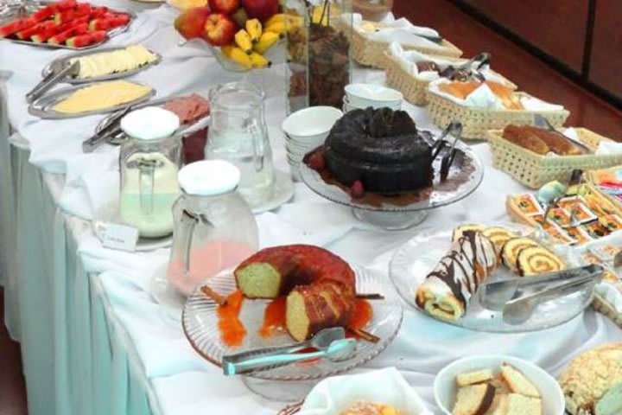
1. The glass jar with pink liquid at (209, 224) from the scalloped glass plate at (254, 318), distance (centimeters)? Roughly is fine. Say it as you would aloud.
nineteen centimetres
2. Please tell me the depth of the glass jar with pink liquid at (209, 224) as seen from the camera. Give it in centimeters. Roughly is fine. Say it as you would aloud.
two hundred twenty-two centimetres
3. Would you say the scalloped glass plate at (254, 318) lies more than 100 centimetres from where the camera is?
yes
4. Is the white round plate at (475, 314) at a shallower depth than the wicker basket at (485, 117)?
yes
